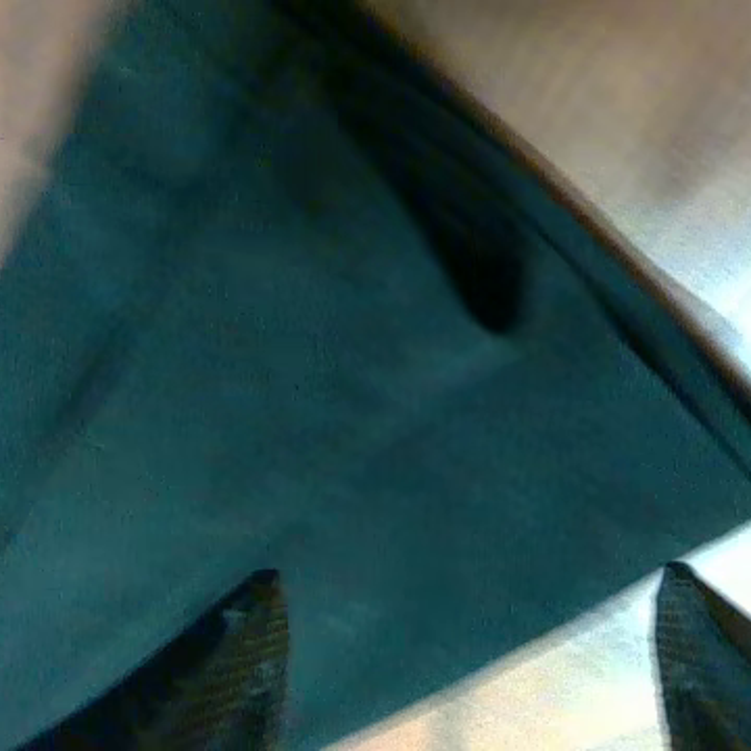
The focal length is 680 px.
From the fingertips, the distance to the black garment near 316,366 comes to 9.6 centimeters.
